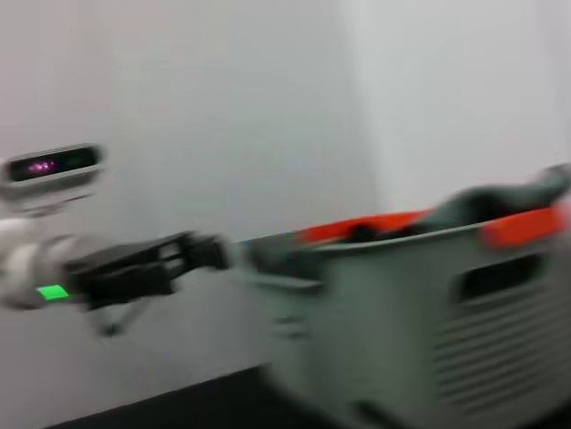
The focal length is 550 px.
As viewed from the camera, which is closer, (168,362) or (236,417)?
(236,417)

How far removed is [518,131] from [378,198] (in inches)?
12.07

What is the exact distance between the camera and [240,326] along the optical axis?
889 mm

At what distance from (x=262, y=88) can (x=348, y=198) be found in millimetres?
236

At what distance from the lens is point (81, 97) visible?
2.671ft

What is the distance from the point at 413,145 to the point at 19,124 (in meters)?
0.61

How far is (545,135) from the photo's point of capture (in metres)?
0.71

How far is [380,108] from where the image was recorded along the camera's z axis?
983 mm

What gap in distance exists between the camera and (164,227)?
85.6 centimetres

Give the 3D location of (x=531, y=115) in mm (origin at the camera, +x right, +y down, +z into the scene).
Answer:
(323, -130, 727)

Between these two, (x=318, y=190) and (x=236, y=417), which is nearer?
(x=236, y=417)

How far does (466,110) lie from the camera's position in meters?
0.82

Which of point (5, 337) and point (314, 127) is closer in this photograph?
point (5, 337)

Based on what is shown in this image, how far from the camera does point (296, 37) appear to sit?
92.8 cm

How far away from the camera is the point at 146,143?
0.84m

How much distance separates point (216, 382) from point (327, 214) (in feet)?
1.09

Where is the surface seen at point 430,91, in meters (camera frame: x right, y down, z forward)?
(0.230, -0.195, 0.878)

